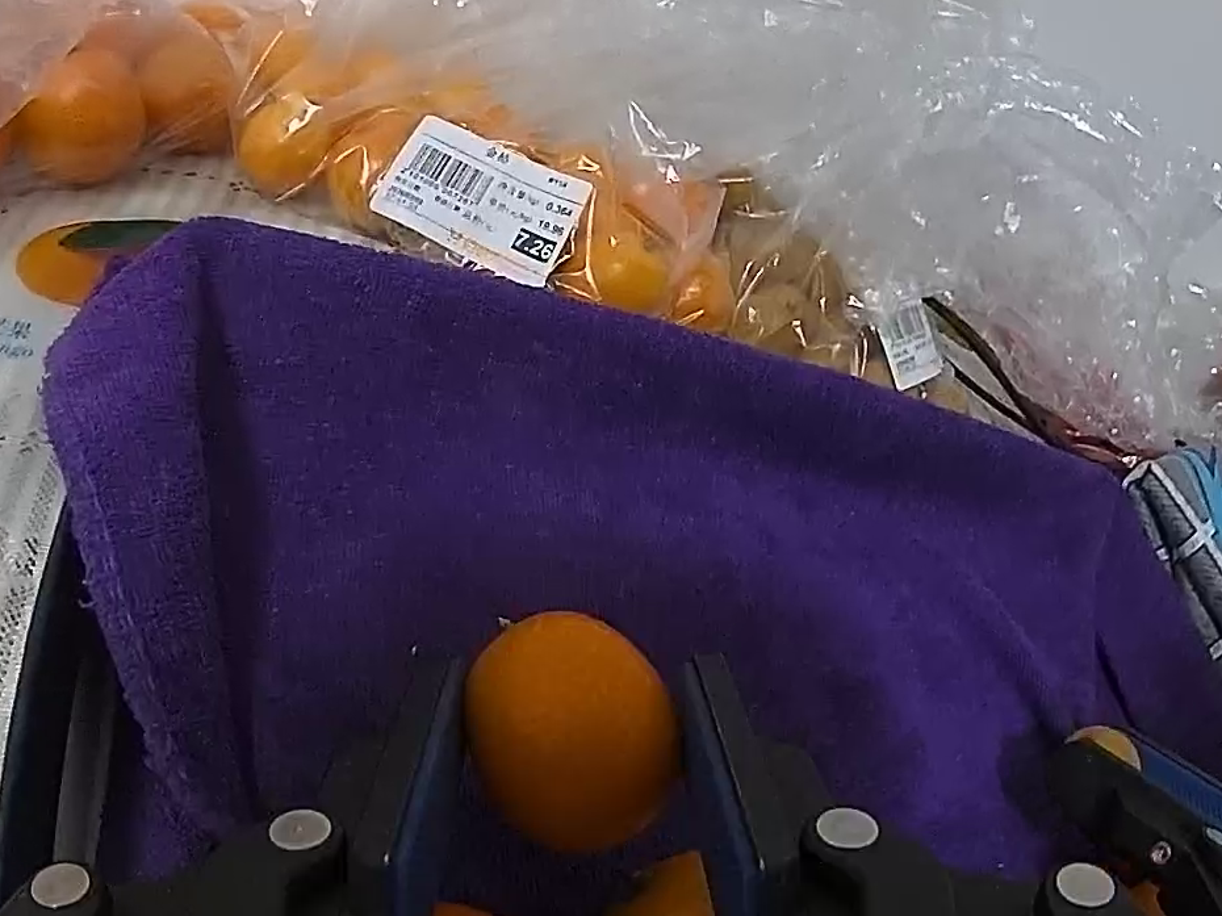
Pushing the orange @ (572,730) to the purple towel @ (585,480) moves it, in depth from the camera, farther
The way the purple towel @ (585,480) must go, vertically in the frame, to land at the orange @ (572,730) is down.
